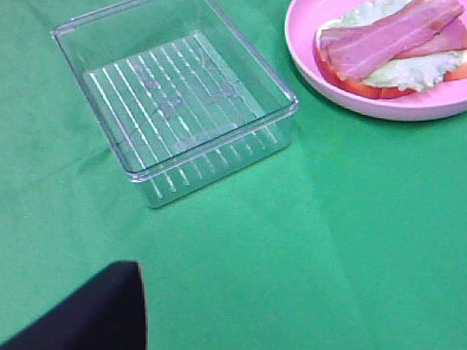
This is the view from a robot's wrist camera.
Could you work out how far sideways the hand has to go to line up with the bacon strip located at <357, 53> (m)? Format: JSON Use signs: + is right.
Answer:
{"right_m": 0.049}
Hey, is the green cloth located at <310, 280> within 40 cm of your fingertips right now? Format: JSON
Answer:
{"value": true}
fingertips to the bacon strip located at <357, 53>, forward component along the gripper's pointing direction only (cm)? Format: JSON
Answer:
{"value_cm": 38.8}
